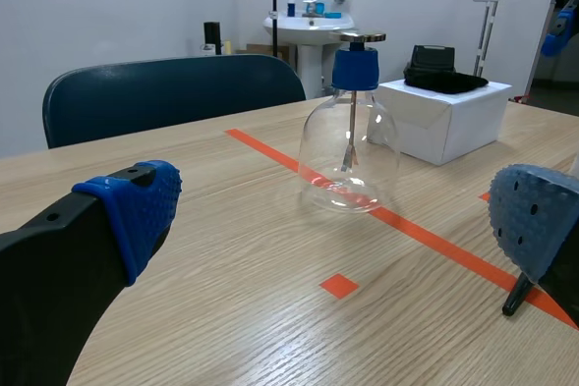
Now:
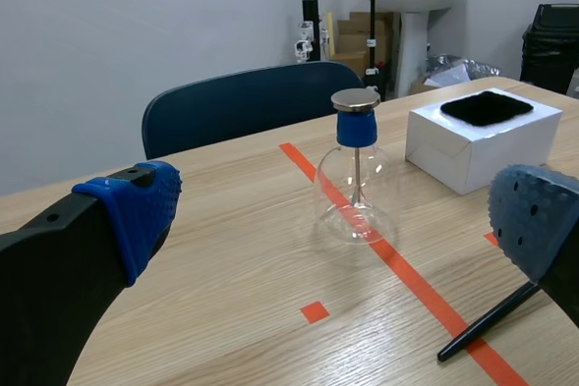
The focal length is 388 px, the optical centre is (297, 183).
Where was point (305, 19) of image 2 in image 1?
[207, 41]
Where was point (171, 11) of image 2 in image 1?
[54, 18]
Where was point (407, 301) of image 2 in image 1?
[438, 261]
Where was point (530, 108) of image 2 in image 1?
[486, 82]
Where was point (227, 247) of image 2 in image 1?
[196, 228]
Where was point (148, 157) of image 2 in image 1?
[52, 144]
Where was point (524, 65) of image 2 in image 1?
hidden
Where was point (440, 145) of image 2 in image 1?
[412, 116]
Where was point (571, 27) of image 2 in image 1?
[441, 64]
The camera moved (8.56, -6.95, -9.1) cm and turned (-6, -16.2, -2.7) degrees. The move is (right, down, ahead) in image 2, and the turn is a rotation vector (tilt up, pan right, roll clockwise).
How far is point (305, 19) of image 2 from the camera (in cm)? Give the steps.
Same point in image 1: (207, 41)
Lens distortion: small
Without the rotation = (207, 41) rotated by (6, 16.2, 2.7) degrees = (325, -5)
Shift in y = -5 − 19 = -24 px
Pixels from centre = -5 − 183 = -188 px
Depth = (focal length × move down − pixels from centre × move ahead) ÷ shift = (388 × (-6.95) − (-188) × (-9.1)) ÷ (-24) = (-2696.6 − 1710.8) ÷ (-24) = -4407.4 ÷ (-24) = 183.6 cm
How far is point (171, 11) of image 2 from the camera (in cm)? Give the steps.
Same point in image 1: (54, 18)
Lens distortion: small
Without the rotation = (54, 18) rotated by (6, 16.2, 2.7) degrees = (187, -17)
Shift in y = -17 − 11 = -28 px
Pixels from centre = -17 − 183 = -200 px
Depth = (focal length × move down − pixels from centre × move ahead) ÷ shift = (388 × (-6.95) − (-200) × (-9.1)) ÷ (-28) = (-2696.6 − 1820) ÷ (-28) = -4516.6 ÷ (-28) = 161.3 cm
